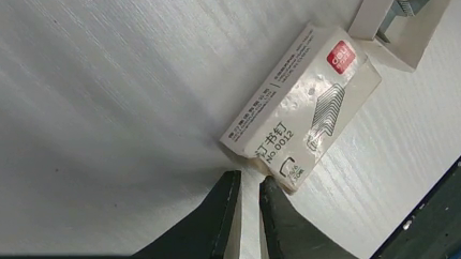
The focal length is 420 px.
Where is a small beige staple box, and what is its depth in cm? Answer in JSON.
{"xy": [324, 78], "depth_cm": 13.6}
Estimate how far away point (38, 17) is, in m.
0.102
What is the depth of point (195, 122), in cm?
13.6
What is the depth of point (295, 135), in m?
0.137
